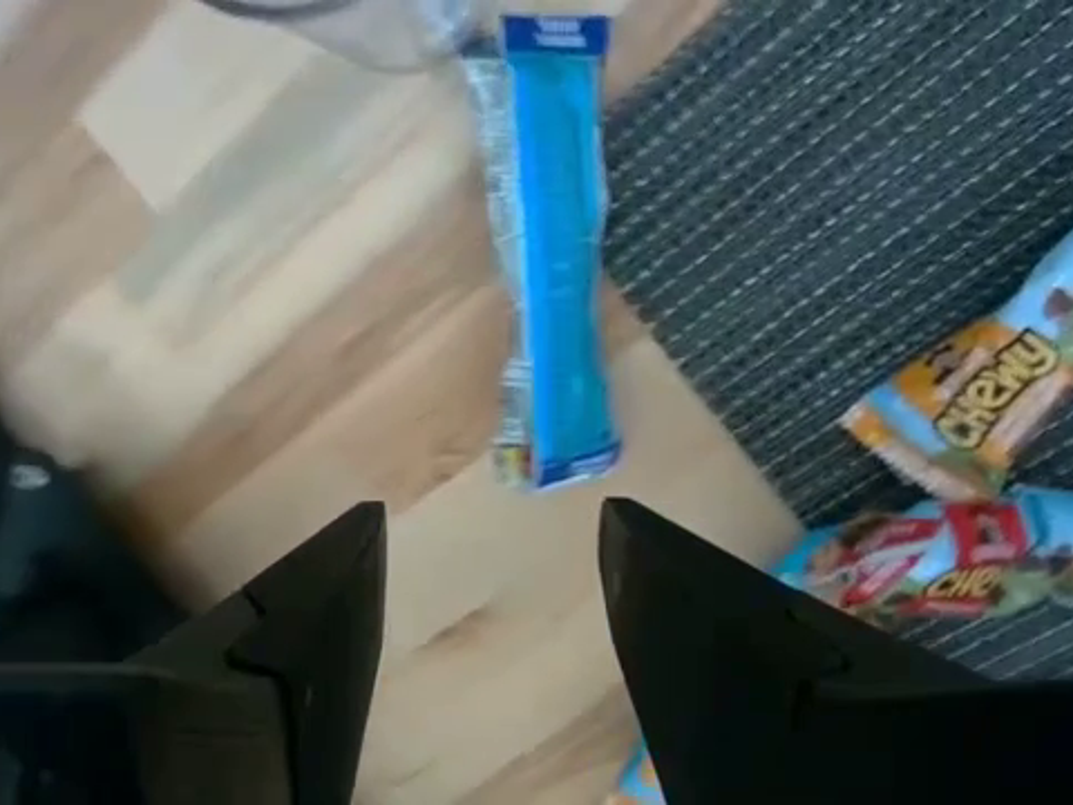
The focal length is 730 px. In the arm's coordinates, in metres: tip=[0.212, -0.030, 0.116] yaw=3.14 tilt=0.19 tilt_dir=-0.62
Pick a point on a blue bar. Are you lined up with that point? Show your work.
Blue bar: pixel (551, 258)
Spot straight below the gripper: (525, 392)
Offset right in the image ≈ 0.007 m
Offset up in the image ≈ 0.038 m
Image right, in the arm's axes = (cos(yaw), sin(yaw)) = (cos(3.14), sin(3.14)) = (-1.000, 0.002)
Image up, in the arm's axes = (-sin(yaw), cos(yaw)) = (-0.002, -1.000)
Move = offset right * image right + offset up * image up = 0.007 * (-1.000, 0.002) + 0.038 * (-0.002, -1.000) = (-0.007, -0.038) m
New position = tip + move = (0.212, -0.030) + (-0.007, -0.038) = (0.205, -0.068) m
Length of the move = sqrt((-0.007)^2 + (-0.038)^2) = 0.039 m
Lined up (within 0.02 m)? 0.039 >= 0.02, so no
